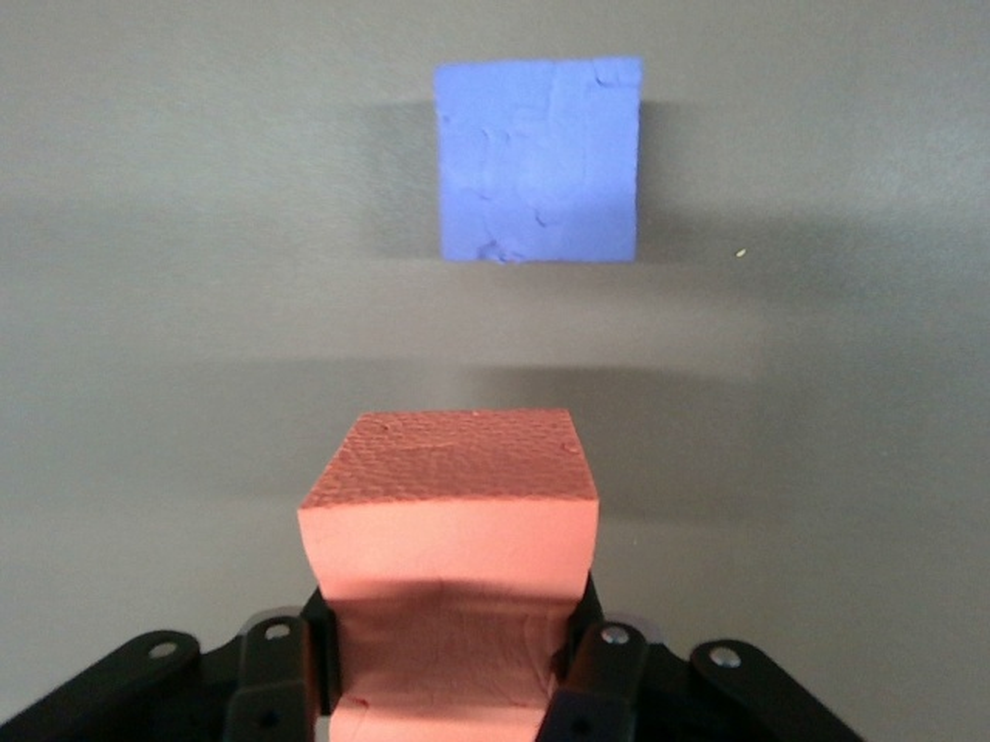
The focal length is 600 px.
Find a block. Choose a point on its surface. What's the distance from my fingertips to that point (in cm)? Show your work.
Where the fingertips would meet: pixel (462, 604), depth ≈ 16.4 cm
Block: pixel (537, 135), depth ≈ 18.0 cm
Ahead = object depth - fingertip depth = 18.0 - 16.4 = 1.6 cm
Right of the fingertips ≈ 2.2 cm
Down from the fingertips ≈ -13.5 cm
Total distance = √(ahead² + right² + down²) = √(1.6² + 2.2² + (-13.5)²) = 13.8 cm
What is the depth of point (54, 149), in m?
0.25
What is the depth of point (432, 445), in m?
0.14
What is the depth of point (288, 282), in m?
0.26
